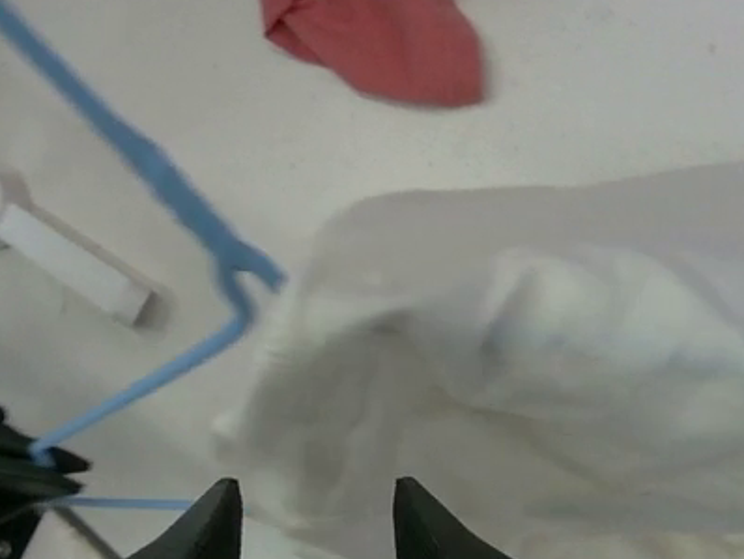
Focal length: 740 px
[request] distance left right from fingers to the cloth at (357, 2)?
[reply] right: 0.8 in
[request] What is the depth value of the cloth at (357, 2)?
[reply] 17.9 in
